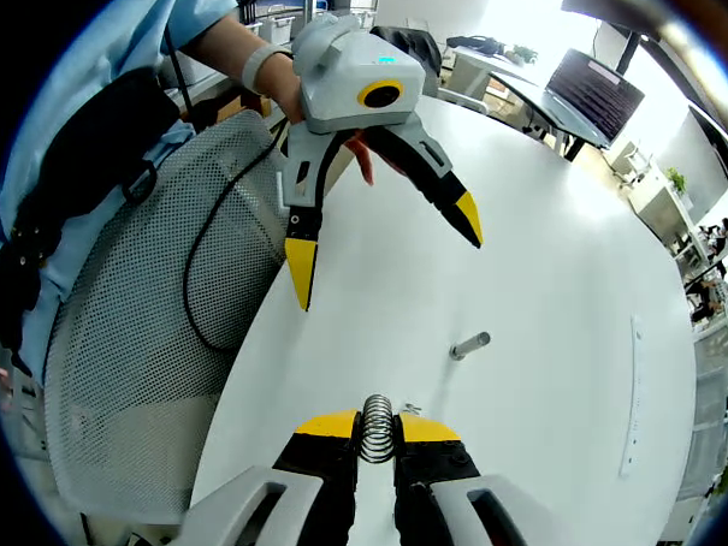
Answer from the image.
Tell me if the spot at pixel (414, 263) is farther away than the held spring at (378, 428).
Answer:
yes
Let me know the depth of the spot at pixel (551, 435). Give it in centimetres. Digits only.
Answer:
18.8
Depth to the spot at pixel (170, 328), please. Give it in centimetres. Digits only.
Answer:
18.9
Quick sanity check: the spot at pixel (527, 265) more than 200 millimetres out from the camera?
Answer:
yes
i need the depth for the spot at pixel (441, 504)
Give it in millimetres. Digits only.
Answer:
41
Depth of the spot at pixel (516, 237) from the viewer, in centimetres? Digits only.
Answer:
31.8
